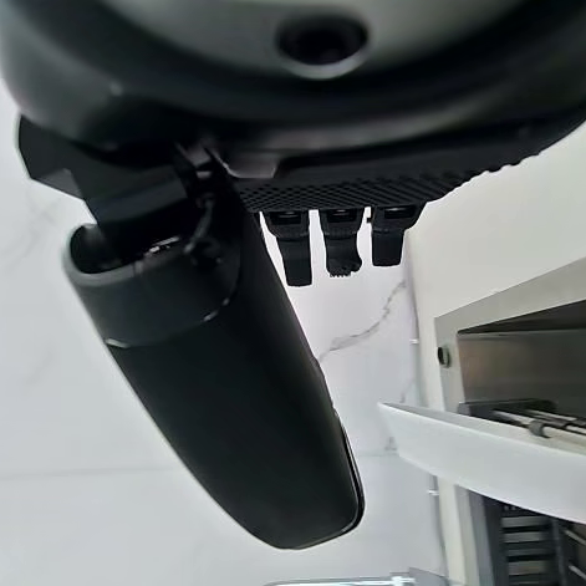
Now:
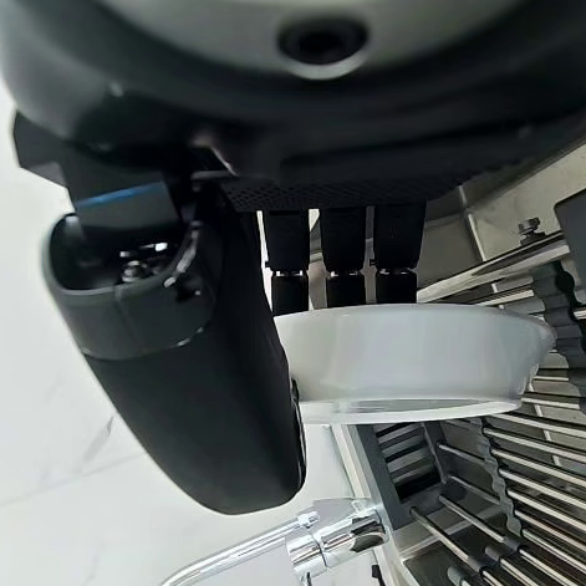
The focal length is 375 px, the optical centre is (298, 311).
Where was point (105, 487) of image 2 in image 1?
hidden
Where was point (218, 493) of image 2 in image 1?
on the gripper
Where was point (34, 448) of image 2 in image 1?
hidden
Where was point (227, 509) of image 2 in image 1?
on the gripper
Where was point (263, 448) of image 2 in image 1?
on the gripper
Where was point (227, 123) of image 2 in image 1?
on the gripper
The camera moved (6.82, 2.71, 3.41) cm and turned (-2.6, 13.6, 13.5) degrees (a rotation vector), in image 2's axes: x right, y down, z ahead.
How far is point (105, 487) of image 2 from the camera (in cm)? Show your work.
In image 1: hidden, so can't triangulate
Estimated depth ≈ 47.6 cm
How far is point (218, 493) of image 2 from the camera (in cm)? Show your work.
In image 1: it moves with the camera, so can't triangulate
Estimated depth ≈ 9.0 cm
